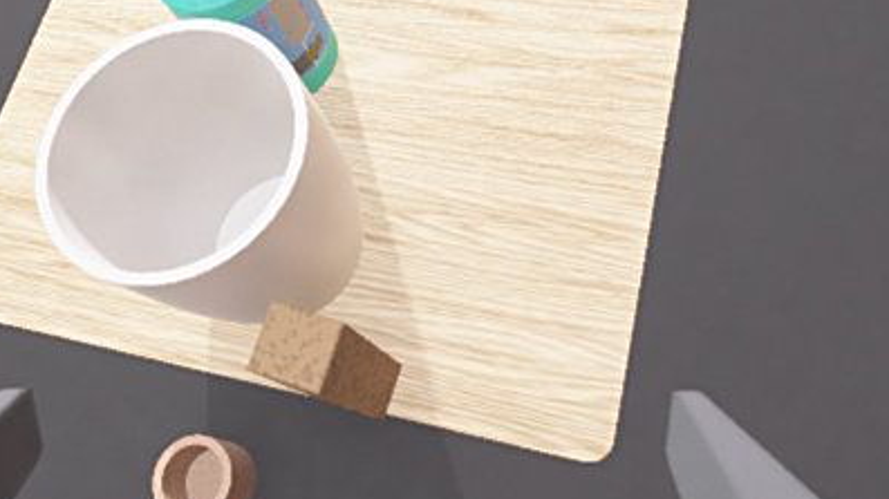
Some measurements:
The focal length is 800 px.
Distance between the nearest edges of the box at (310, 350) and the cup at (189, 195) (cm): 1
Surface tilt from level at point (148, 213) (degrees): 84
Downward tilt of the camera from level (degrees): 69
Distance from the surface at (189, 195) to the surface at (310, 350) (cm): 13
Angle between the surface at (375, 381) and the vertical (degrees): 0
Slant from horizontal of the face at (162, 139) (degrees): 86
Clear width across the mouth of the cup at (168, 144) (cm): 9
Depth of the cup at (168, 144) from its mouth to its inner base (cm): 11
